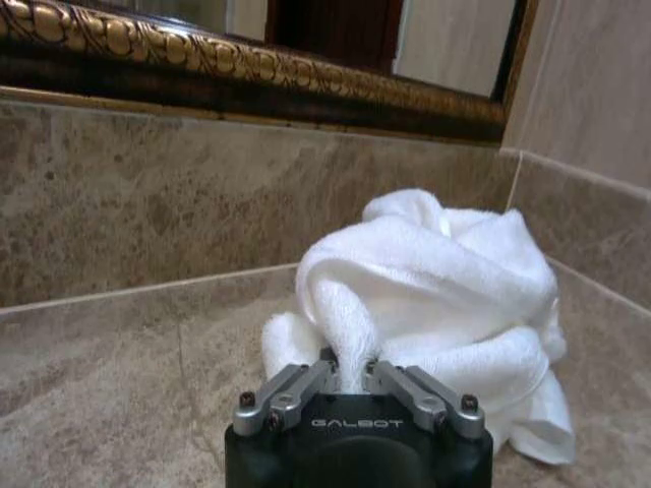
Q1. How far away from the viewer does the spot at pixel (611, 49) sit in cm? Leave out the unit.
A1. 48.6

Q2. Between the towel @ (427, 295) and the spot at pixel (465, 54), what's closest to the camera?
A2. towel @ (427, 295)

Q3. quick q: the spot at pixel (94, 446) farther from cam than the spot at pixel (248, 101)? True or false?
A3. false

